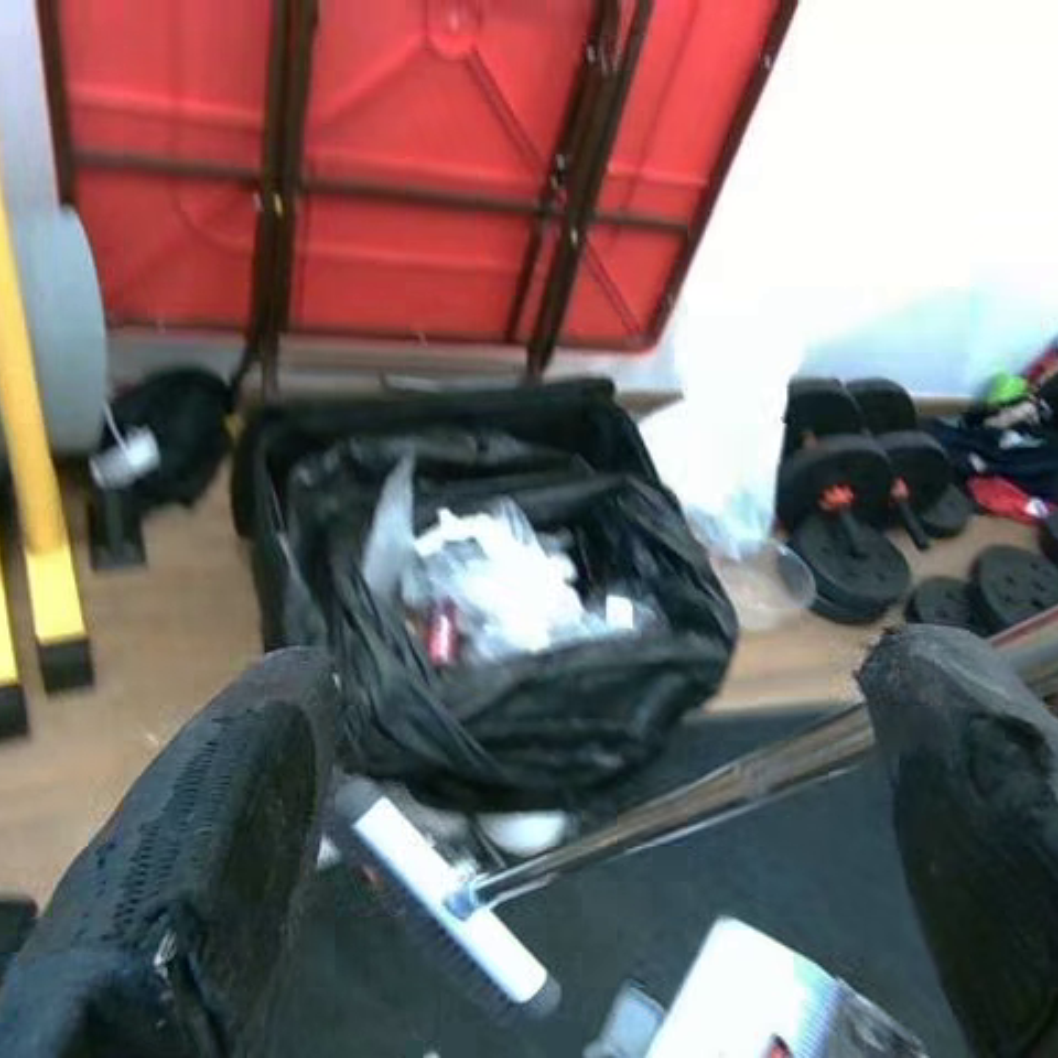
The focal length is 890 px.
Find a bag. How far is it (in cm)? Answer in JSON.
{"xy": [530, 728], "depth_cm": 91.5}
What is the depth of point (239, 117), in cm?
100.5
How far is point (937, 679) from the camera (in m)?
0.088
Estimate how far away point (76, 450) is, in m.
1.018
